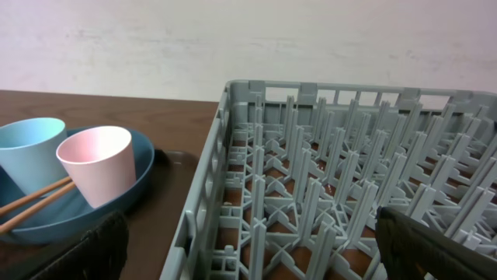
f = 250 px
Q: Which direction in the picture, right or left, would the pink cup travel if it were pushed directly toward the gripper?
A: right
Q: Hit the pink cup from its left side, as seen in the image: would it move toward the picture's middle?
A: yes
